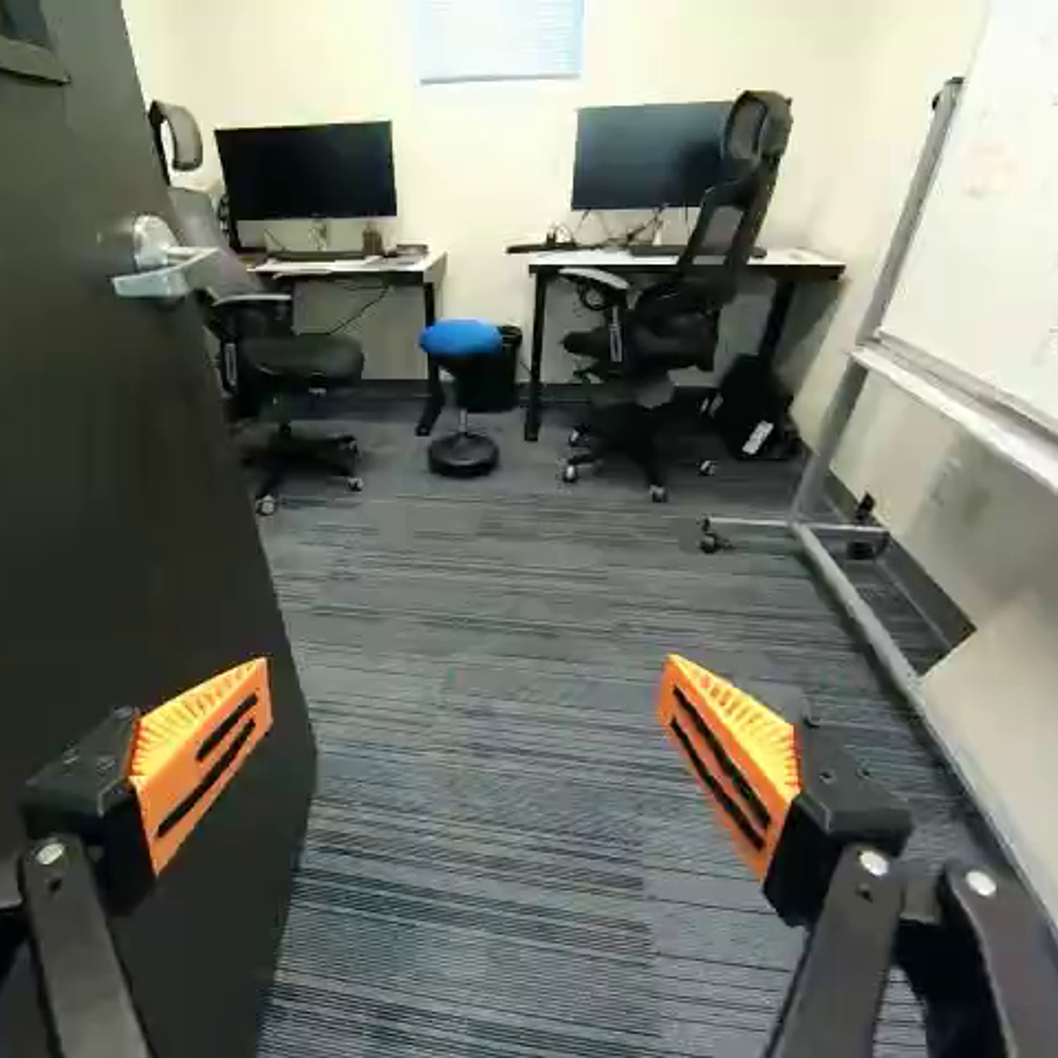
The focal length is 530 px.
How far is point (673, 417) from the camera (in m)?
2.718
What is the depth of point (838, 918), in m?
0.092
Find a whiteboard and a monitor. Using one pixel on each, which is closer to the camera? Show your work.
Whiteboard: at (1017, 285), depth ≈ 92.8 cm
Monitor: at (296, 170), depth ≈ 236.1 cm
Depths: 92.8 < 236.1
Closer: whiteboard
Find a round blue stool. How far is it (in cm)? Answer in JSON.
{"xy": [463, 347], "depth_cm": 191.5}
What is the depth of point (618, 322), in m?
1.810
